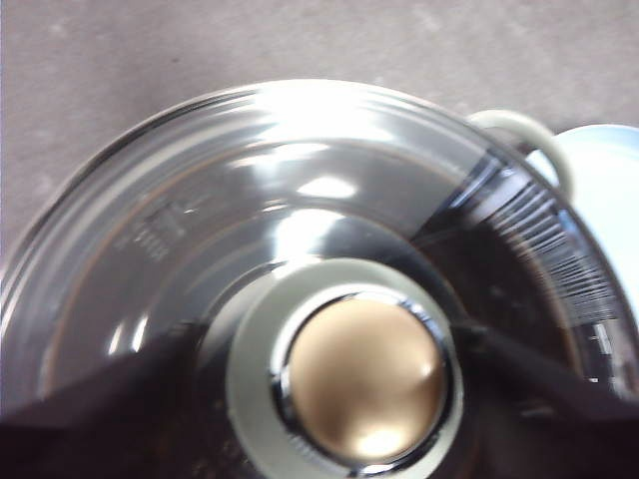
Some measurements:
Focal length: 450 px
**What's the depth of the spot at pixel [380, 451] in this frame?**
I'd say 104mm.

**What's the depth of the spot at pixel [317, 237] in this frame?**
I'd say 181mm.

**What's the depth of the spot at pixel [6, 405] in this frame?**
I'd say 149mm.

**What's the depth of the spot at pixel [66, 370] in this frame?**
I'd say 160mm.

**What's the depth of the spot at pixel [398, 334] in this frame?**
I'd say 109mm.

